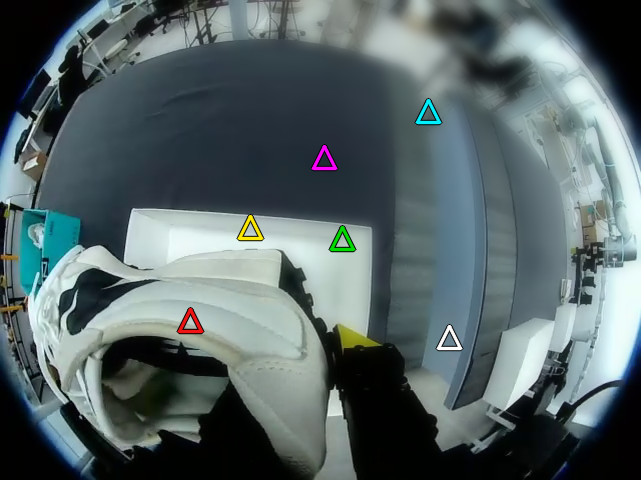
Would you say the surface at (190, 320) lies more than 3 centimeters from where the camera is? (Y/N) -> Y.
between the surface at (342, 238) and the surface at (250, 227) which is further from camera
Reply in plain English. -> The surface at (342, 238) is further away.
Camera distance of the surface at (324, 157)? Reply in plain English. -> Estimated at 43.7 centimeters.
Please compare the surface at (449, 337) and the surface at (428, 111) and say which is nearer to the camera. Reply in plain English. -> Closer: the surface at (449, 337)
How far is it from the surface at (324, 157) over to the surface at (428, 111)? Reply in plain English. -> I'd say 169.5 centimeters.
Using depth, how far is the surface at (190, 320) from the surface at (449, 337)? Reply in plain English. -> Just about 80.6 centimeters.
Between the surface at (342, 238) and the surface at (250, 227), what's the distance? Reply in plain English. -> I get 18.0 centimeters.
